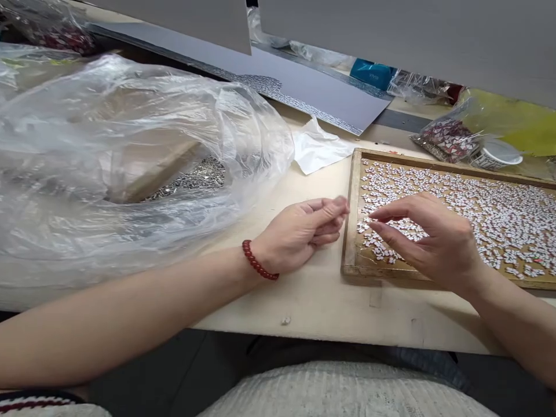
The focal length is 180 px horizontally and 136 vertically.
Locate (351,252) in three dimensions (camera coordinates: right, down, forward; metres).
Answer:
(0.089, 0.073, 0.213)

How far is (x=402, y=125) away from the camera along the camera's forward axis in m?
0.362

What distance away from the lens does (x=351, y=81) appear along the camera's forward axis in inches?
17.17

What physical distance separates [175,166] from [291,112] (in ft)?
0.816

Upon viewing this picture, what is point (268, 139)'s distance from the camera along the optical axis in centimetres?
21.8

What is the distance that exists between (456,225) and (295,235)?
136 millimetres

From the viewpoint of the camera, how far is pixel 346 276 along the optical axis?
0.219 metres

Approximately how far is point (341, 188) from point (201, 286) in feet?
0.777

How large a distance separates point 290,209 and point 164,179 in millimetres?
183

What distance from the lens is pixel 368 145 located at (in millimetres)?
329

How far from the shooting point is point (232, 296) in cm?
19.8

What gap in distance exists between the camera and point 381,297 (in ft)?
0.659

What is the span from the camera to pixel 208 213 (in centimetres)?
23.6

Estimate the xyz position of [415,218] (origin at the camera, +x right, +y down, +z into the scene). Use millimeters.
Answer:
(111, 11, 125)

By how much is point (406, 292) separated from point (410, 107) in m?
0.561

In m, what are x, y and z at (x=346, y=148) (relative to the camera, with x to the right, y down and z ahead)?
(0.125, -0.149, 0.320)

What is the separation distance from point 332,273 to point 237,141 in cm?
22.4

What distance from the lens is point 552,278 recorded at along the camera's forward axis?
0.561 ft
